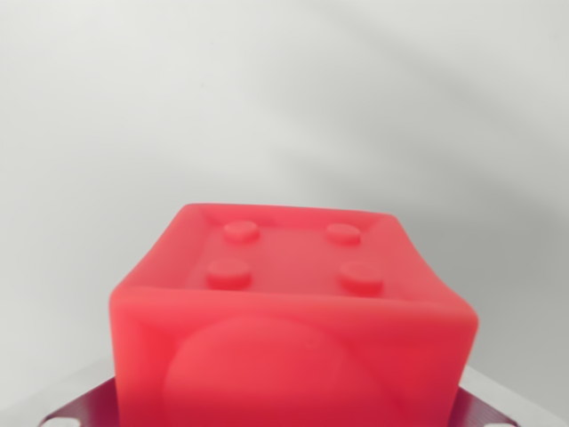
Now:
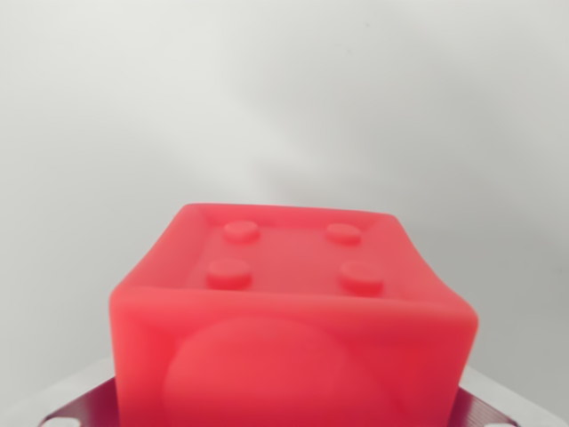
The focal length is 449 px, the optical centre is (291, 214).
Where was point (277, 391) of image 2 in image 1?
moved
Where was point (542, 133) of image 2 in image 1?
out of view
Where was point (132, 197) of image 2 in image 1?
[175, 32]
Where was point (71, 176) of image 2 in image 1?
[122, 21]
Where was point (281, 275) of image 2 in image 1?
moved
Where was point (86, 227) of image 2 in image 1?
[140, 67]
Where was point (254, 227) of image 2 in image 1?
moved
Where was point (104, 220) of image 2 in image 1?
[154, 57]
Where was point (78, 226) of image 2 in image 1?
[134, 67]
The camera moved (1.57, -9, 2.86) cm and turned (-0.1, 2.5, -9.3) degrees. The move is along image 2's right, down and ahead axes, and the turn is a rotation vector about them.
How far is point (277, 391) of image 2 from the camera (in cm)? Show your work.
In image 1: it moved, so can't triangulate
Depth ≈ 7.2 cm
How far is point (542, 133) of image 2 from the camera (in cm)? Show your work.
In image 1: out of view, so can't triangulate
Depth ≈ 18.1 cm
